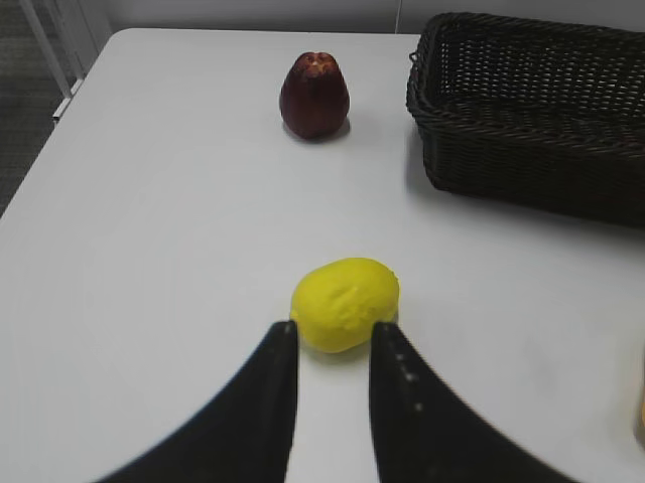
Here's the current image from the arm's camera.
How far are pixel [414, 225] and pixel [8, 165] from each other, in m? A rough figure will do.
1.56 meters.
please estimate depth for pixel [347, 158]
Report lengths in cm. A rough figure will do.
49 centimeters.
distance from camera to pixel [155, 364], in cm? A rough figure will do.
36 centimeters.
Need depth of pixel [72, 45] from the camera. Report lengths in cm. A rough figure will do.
74 centimeters.
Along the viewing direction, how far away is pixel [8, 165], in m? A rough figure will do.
1.56 meters.
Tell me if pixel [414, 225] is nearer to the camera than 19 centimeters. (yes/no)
No.
